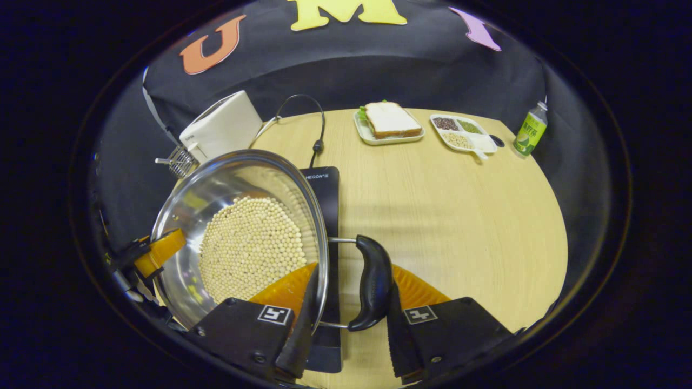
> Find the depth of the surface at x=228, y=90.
14.9 inches
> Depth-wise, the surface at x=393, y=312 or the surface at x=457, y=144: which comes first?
the surface at x=393, y=312
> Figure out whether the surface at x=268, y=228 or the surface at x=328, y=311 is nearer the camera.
the surface at x=328, y=311
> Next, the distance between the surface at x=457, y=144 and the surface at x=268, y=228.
15.7 inches
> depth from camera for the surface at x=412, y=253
8.6 inches
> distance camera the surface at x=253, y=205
8.5 inches
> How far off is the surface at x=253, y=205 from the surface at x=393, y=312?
8.6 inches
